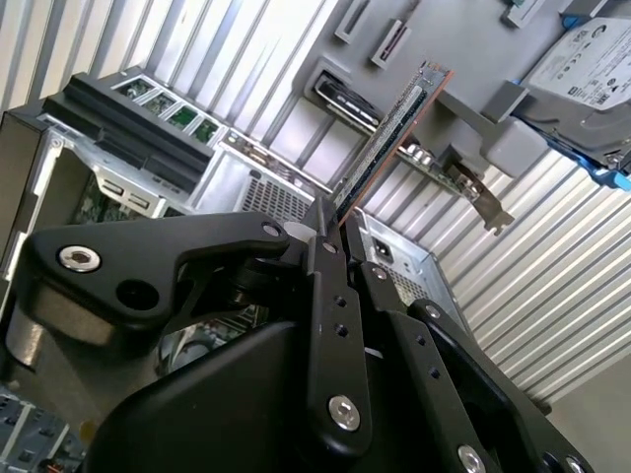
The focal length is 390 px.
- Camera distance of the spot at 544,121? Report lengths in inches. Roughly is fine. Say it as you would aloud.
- Twelve inches.
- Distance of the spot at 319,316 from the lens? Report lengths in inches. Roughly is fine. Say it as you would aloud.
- Three inches.
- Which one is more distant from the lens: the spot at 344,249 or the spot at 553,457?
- The spot at 344,249.
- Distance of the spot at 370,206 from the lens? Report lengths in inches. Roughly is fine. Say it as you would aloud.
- Sixteen inches.
